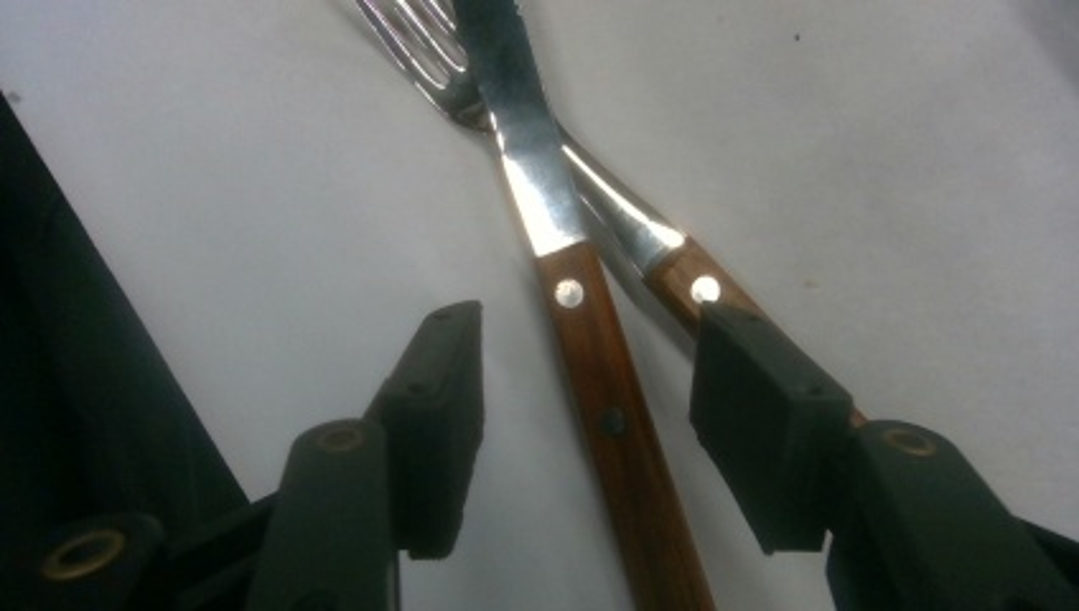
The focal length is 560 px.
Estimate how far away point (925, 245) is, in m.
0.13
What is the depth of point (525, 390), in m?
0.13
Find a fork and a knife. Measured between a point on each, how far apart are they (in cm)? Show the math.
Fork: pixel (688, 281), depth ≈ 11.3 cm
Knife: pixel (668, 586), depth ≈ 11.2 cm
Gap in the image plane ≈ 6.2 cm
Depth gap = 11.3 - 11.2 = 0.1 cm
Total distance = √(gap in the image plane² + depth gap²) = √(6.2² + 0.1²) = 6.2 cm
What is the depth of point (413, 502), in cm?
7.3
